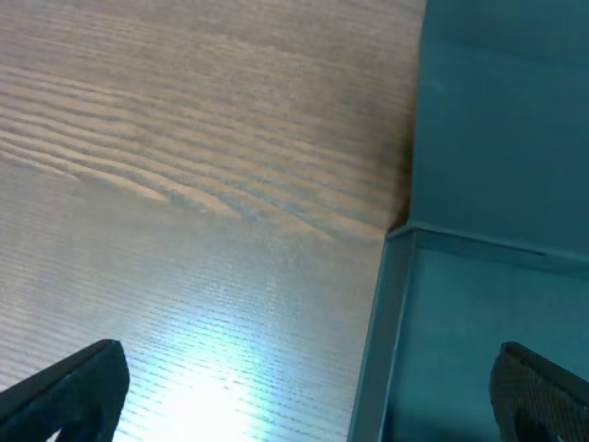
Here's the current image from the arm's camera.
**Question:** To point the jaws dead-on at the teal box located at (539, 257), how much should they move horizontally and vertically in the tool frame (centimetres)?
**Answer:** 14.1 cm to the right, then 5.2 cm down

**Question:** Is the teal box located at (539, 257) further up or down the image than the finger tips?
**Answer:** Up

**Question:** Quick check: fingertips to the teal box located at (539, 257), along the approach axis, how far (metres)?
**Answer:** About 0.135 m

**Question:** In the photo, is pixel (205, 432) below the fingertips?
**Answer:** Yes

